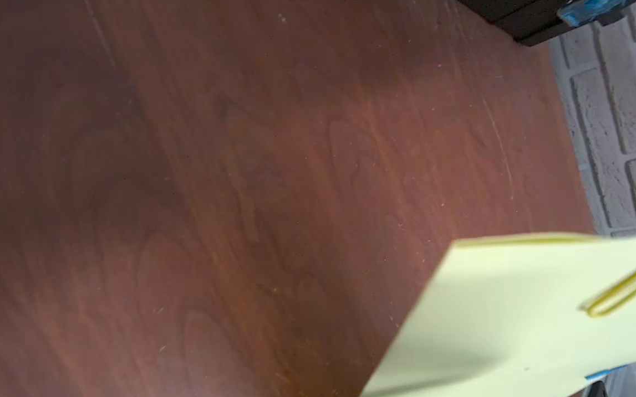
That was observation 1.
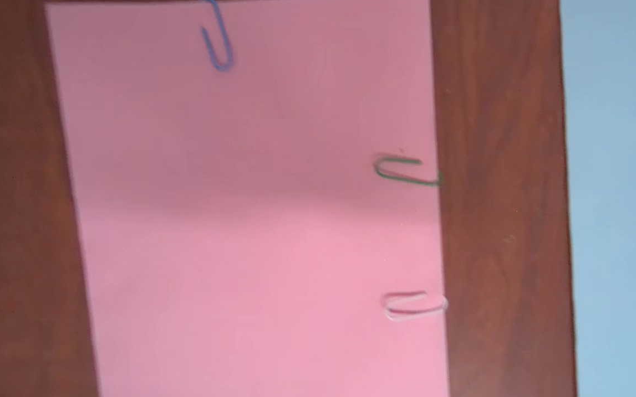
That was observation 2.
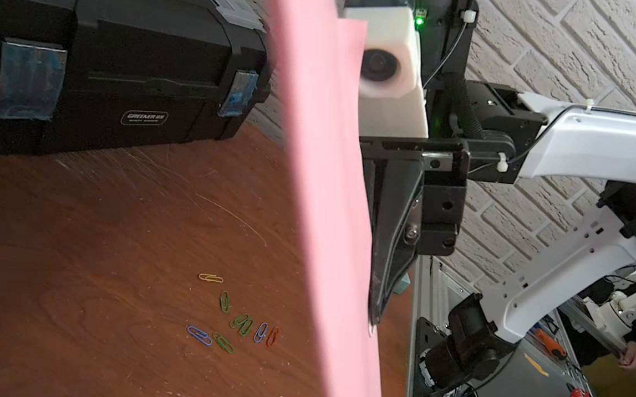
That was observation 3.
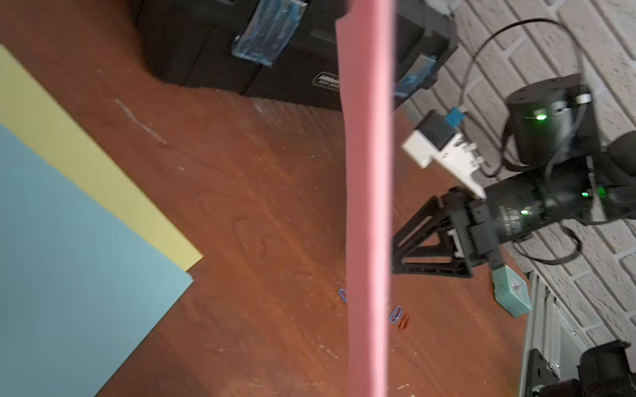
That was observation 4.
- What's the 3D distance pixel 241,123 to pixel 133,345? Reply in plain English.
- About 9.4 in, straight-line.
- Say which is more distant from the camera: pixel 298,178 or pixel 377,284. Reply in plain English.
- The more distant is pixel 298,178.
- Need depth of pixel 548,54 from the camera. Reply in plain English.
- Close to 22.8 in.
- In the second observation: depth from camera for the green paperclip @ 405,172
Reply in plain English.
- The depth is 6.3 in.
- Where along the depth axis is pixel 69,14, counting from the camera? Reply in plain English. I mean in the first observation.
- Pixel 69,14 sits about 7.1 in away.
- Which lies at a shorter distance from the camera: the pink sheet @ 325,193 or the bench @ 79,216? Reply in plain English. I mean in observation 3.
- Going with the pink sheet.
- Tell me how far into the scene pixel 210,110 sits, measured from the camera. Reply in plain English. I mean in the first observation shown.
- 8.2 in, roughly.
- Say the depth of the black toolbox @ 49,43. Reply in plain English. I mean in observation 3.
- Maybe 14.2 in.
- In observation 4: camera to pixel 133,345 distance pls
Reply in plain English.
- It's 10.6 in away.
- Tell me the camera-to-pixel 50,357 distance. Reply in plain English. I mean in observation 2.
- Roughly 7.1 in.
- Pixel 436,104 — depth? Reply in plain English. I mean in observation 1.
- About 13.0 in from the camera.
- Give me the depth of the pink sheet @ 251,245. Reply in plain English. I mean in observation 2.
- The pink sheet @ 251,245 sits about 6.7 in away.
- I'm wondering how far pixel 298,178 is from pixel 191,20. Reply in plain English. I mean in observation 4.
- Around 7.0 in.
